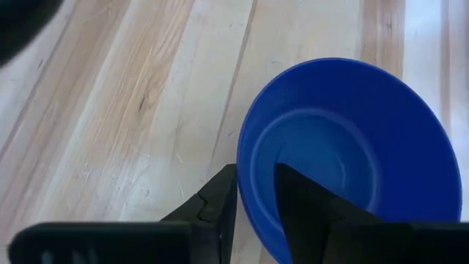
Could you work out how far sideways the hand must move to line up with the blue bowl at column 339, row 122? No need to be exact. Approximately 5cm right.
What depth would a depth sensor at the camera report for the blue bowl? No need to be exact. The depth is 15cm.
